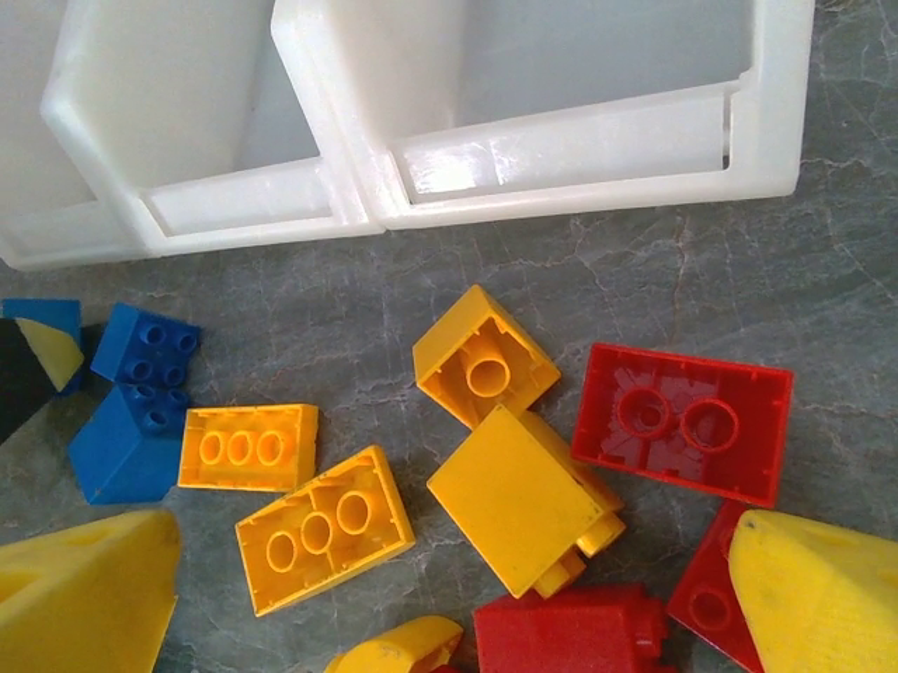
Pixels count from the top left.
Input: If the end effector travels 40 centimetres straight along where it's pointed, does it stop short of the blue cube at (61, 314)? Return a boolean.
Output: False
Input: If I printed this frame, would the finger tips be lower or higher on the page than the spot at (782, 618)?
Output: Higher.
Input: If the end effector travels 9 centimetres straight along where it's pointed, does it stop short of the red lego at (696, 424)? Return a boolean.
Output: False
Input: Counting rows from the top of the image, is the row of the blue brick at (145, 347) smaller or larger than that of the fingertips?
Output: Smaller.
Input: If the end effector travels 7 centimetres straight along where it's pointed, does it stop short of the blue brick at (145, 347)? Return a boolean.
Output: True
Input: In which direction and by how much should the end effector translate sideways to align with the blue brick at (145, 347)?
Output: Left: 13.4 centimetres.
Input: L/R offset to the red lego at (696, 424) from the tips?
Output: Right: 6.0 centimetres.
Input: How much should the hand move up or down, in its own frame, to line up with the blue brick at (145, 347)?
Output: Down: 3.7 centimetres.
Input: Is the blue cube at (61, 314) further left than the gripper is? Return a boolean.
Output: True
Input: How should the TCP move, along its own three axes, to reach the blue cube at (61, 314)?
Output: Left: 20.0 centimetres, down: 4.0 centimetres and forward: 18.3 centimetres.
